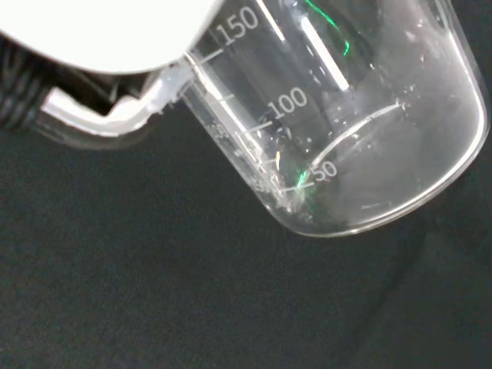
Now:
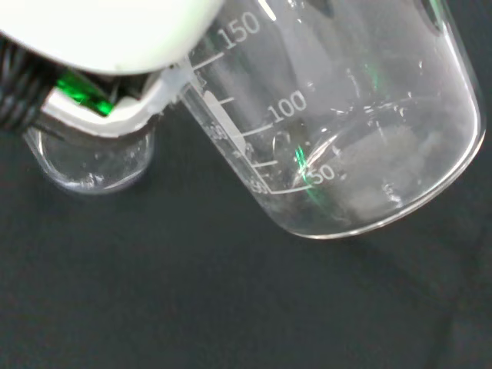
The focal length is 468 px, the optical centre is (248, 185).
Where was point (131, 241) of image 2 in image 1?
hidden
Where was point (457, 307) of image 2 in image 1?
[436, 218]
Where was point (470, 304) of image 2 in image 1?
[448, 215]
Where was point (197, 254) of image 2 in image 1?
[206, 146]
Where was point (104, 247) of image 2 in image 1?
hidden
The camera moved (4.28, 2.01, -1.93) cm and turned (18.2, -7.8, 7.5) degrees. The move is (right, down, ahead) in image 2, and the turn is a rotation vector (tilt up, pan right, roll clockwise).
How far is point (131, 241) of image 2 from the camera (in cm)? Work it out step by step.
Same point in image 1: hidden, so can't triangulate
Estimated depth ≈ 25.9 cm
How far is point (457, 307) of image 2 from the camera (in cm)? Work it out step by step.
Same point in image 1: (436, 218)
Lens distortion: small
With the camera's turn undone = (436, 218) rotated by (-18.2, 7.8, -7.5) degrees = (546, 350)
Parallax in x = 546 − 457 = 89 px
Pixels from centre = 546 − 248 = 298 px
Depth = (focal length × move right − pixels from centre × move ahead) / parallax = (468 × 4.28 − 298 × (-1.93)) / 89 = (2003.04 − (-575.14)) / 89 = 2578.18 / 89 = 29.0 cm
